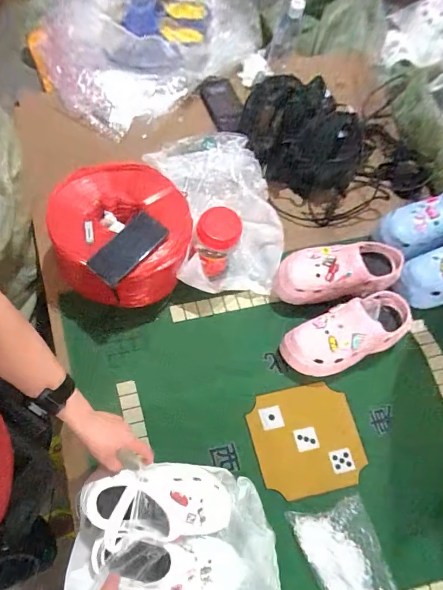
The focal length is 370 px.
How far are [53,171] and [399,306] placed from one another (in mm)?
959

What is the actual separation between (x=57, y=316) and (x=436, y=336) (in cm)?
87.6

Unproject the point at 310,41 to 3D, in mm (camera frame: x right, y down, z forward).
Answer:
(220, -678, 1413)

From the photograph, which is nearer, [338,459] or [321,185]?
[338,459]

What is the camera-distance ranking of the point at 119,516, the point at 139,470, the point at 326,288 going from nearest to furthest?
the point at 119,516
the point at 139,470
the point at 326,288

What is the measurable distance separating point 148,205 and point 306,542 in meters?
0.723

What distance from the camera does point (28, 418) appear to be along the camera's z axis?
44.2cm

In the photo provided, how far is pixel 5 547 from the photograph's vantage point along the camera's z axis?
36.6 cm

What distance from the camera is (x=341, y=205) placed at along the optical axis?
109.6 cm

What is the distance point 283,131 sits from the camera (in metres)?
1.126

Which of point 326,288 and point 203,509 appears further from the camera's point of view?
point 326,288

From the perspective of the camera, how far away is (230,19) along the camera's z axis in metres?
1.199

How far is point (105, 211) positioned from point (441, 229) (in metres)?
0.729

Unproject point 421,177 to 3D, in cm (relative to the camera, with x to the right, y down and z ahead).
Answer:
(45.8, -24.0, 114.1)

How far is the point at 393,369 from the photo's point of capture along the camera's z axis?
889 mm

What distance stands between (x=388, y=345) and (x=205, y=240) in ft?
1.422

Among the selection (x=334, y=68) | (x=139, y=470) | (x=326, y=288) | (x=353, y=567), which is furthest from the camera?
(x=334, y=68)

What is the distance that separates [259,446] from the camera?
73.0 centimetres

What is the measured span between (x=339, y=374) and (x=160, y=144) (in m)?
0.681

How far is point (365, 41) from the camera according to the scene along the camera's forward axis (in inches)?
57.20

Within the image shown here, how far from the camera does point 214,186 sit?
999mm

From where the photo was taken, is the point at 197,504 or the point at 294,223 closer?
the point at 197,504

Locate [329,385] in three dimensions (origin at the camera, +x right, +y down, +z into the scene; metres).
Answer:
(0.222, 0.209, 0.829)
